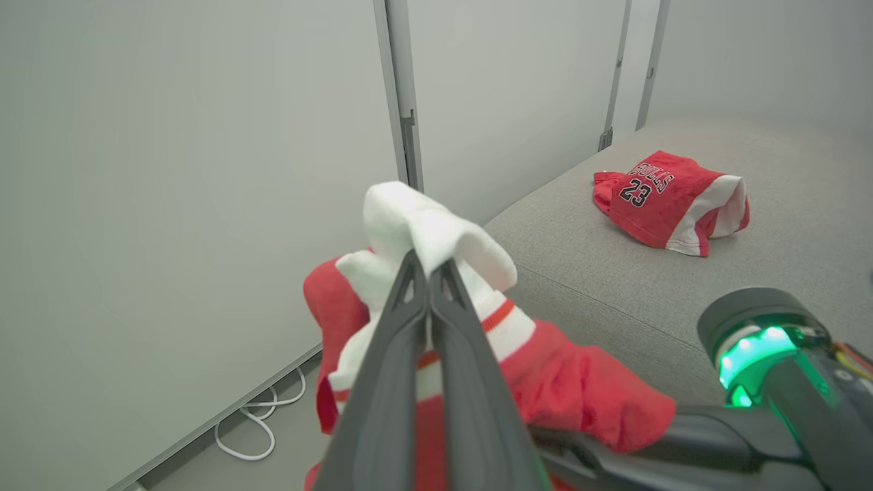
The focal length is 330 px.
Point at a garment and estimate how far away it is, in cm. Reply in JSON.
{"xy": [677, 203], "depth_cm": 40.7}
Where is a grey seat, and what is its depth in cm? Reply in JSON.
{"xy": [623, 292], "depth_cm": 40.8}
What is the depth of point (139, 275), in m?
0.46
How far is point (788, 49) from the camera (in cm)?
93.4
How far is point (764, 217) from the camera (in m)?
0.47
